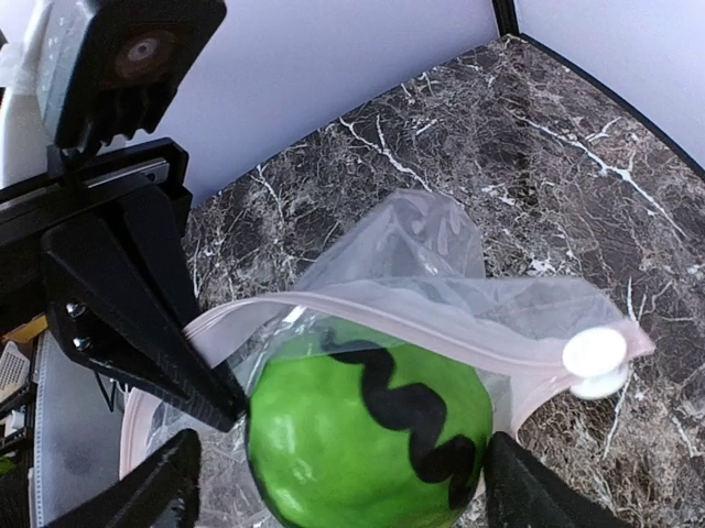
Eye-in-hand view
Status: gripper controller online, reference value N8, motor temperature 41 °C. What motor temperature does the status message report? The reported motor temperature is 41 °C.
I'm aiming for the strip at [441, 325]: left or right from here? Right
How far ahead of the fingertips is the strip at [441, 325], measured along the gripper's pointing direction (inches)? 0.8 inches
What's the depth of the melon at [364, 440] in this frame (inches)? 3.2 inches
How much should the claw move across and up or down to aim at the melon at [364, 440] (inches)? Right by 0.2 inches, up by 0.6 inches
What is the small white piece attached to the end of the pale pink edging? A zip slider.
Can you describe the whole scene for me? A black gripper is beside a clear plastic bag with a pale pink edge and a white slider, and a round green object with a dark wavy stripe is in the bag. Below is a dark, marbled surface with white veins, with plain pale panels behind it. Some other clutter is partly visible at the left edge.
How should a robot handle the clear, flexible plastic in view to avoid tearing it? Grip it gently and avoid sharp tugs.
